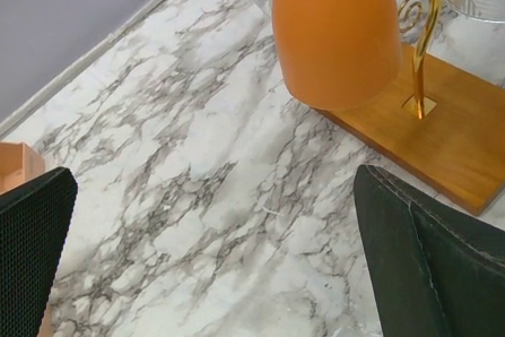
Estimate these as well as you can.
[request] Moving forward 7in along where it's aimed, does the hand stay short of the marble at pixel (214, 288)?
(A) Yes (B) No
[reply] B
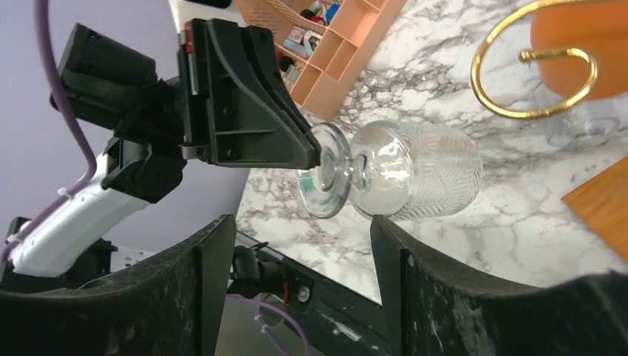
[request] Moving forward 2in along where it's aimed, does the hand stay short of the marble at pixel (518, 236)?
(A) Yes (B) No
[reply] A
